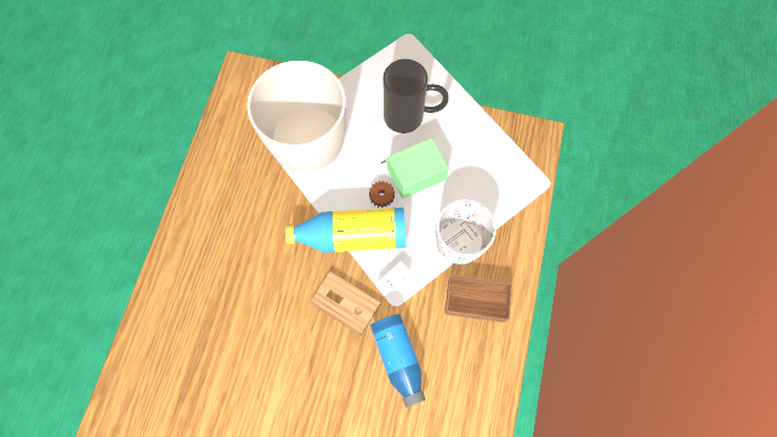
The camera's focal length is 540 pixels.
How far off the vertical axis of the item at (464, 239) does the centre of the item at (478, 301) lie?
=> 9.4 cm
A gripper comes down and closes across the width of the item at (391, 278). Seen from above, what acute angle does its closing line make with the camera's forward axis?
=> 44°
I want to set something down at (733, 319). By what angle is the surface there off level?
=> 90°
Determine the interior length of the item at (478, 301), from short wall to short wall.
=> 8.9 cm
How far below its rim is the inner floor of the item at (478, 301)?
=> 2.6 cm
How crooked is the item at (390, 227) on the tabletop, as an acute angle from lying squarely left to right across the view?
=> 3°
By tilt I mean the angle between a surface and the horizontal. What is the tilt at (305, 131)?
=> 0°
